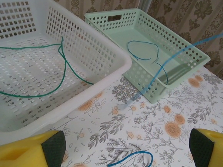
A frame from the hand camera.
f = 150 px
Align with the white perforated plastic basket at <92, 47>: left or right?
left
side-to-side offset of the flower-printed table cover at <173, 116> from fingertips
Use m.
right by 0.121 m
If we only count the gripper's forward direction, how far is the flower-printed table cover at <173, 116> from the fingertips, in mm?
233 mm
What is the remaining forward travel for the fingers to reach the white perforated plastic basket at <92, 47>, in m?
0.293 m
